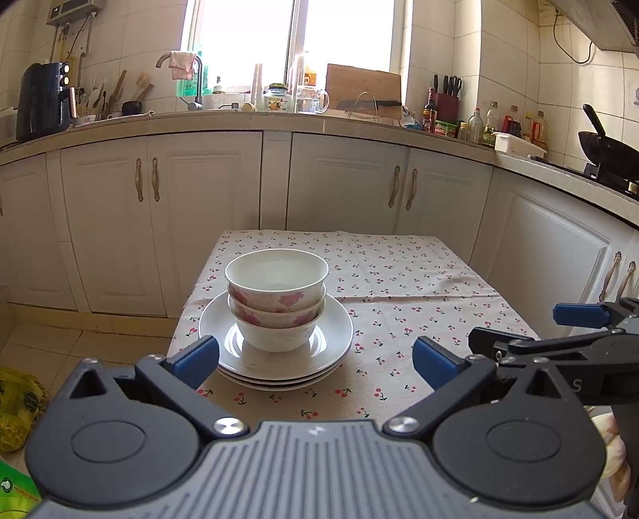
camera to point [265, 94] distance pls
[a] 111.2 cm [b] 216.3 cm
a
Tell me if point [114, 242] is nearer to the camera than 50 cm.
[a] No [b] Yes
a
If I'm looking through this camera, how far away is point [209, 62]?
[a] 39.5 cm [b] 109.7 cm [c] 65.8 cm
b
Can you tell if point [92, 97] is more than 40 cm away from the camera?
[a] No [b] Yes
b
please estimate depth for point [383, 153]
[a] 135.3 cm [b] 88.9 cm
b
